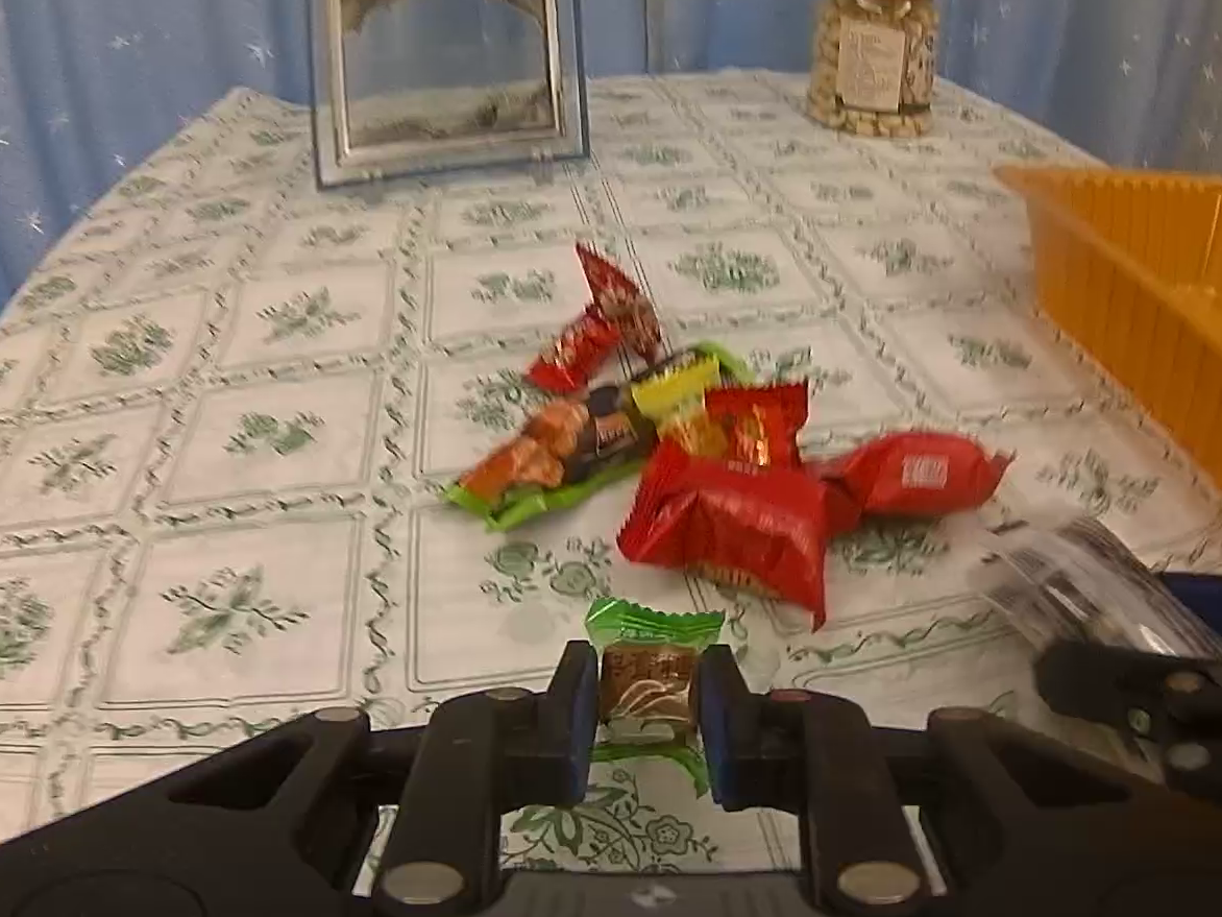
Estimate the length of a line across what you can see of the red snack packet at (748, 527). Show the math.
Actual size: about 5.5 cm
Edge pixels: (639, 488), (824, 554)
Size in pixels = sqrt((824 - 639)^2 + (554 - 488)^2) = 196 px
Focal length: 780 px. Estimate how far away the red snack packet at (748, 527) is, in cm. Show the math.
Depth = focal length * actual size / size in pixels = 780 * 5.5 / 196 = 21.9 cm
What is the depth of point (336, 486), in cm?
25.2
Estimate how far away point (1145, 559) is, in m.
0.225
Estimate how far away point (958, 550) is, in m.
0.232
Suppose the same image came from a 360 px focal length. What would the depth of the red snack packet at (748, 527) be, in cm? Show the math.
Depth = focal length * actual size / size in pixels = 360 * 5.5 / 196 = 10.1 cm
